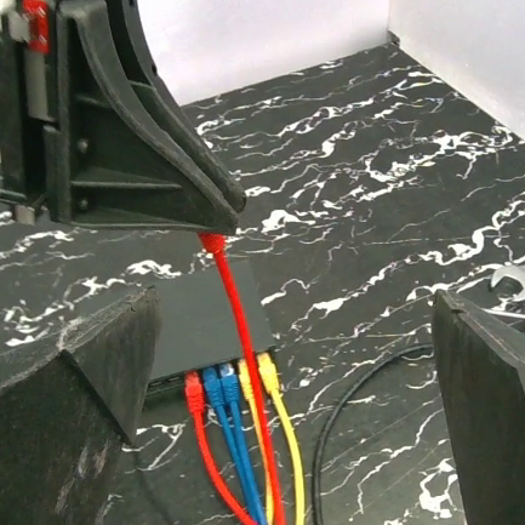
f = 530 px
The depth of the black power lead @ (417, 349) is 47.1 centimetres.
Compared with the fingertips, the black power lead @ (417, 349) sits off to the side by 9.6 centimetres right.
